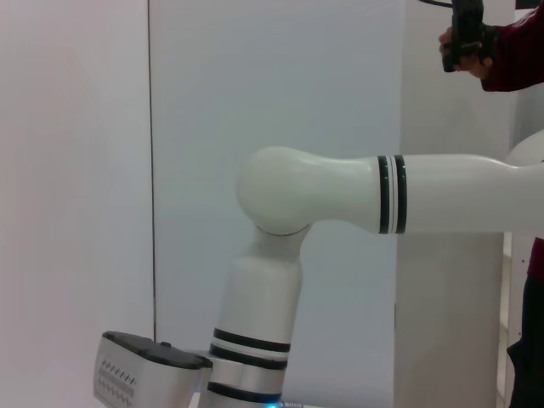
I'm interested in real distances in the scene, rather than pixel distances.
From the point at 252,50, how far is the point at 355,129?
0.192 m

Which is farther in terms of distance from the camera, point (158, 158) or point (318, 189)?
point (158, 158)

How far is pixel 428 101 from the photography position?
160.7 centimetres

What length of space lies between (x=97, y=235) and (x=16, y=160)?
166 mm

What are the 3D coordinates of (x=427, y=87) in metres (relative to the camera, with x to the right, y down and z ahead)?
(0.494, -0.367, 1.602)

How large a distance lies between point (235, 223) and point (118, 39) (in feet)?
1.022

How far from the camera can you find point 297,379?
79.5 centimetres

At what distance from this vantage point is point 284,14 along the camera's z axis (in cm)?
75.9

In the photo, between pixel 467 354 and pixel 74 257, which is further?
pixel 467 354

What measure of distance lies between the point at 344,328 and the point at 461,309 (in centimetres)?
81.7

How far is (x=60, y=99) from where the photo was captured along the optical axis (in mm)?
610

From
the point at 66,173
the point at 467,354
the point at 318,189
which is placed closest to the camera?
the point at 318,189

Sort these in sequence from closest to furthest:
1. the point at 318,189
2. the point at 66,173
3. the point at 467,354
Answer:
the point at 318,189
the point at 66,173
the point at 467,354

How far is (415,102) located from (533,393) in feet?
3.131

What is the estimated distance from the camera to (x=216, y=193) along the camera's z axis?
0.800m

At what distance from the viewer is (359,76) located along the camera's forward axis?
0.753 m

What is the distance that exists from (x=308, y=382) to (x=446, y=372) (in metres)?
0.838

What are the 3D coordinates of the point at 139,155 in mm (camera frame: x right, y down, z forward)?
(-189, -75, 777)

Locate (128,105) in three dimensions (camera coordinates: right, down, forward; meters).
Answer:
(-0.197, -0.144, 0.746)

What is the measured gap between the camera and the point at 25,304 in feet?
1.842

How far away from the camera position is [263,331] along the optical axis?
397mm

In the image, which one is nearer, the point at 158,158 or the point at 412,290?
the point at 158,158

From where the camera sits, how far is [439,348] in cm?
147.1
